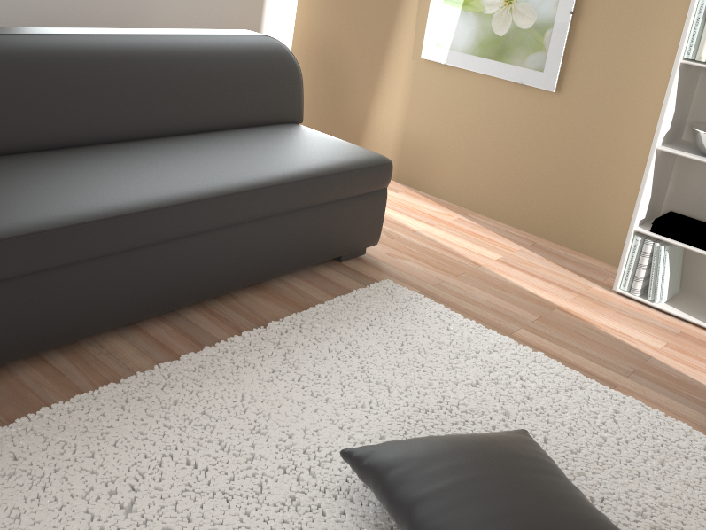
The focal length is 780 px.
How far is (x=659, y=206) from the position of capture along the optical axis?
360cm

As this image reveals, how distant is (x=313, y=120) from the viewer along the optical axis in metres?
4.90

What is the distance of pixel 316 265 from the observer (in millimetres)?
3310

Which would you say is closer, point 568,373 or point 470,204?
point 568,373

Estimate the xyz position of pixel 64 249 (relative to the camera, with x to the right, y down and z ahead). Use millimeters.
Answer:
(-811, -43, 2171)

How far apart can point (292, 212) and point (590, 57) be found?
5.71ft

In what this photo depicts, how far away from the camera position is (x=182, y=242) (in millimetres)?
2559

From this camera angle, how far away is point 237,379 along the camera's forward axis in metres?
2.39

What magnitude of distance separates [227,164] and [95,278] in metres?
0.71

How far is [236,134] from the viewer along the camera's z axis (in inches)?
126

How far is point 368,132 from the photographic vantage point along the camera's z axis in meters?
4.63

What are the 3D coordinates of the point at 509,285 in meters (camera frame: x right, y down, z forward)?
(0.68, 0.08, 3.44)

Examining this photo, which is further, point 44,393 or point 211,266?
point 211,266

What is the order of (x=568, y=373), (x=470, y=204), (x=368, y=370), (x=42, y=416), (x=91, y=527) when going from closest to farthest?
(x=91, y=527), (x=42, y=416), (x=368, y=370), (x=568, y=373), (x=470, y=204)

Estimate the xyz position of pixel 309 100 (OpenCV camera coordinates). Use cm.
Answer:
(-28, -104, 488)

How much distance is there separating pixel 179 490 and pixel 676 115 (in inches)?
101

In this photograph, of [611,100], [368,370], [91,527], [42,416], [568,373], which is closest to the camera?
[91,527]

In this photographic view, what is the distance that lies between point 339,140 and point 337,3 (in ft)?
5.11

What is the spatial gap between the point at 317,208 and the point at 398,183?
160 centimetres

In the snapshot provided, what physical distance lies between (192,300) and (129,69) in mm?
940

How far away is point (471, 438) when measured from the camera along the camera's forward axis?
6.60 feet

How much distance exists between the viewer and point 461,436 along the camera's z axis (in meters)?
2.02
